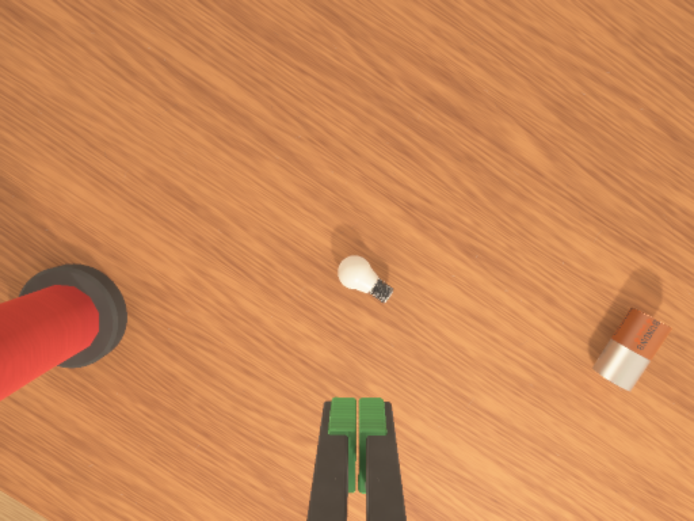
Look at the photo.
Which gripper-frame move puts the fingers right at point (679, 166) in cm? Count left and down and forward as positive.
(-26.1, -8.0, 27.0)

Would you say the battery at (630, 349) is less than 50 cm from the gripper's fingertips?
yes

Which is closer to the manipulator's fingertips, the bulb at (363, 278) or point (205, 453)?
bulb at (363, 278)

In the wrist cam view, is point (654, 426) up or down from where the gripper points, and by how much in cm? Count down as positive.
14.6

